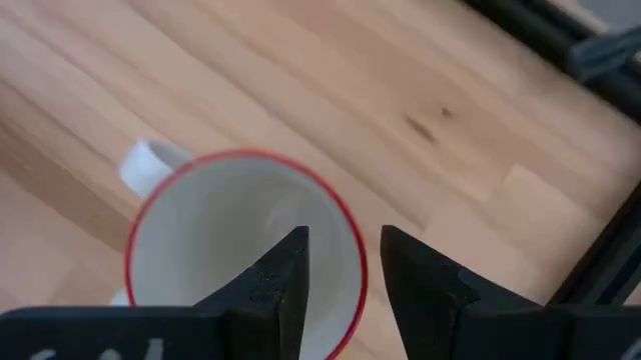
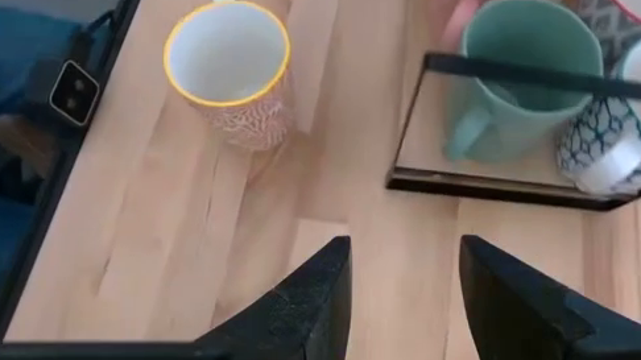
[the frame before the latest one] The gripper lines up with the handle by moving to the left.
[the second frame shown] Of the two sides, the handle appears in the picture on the right.
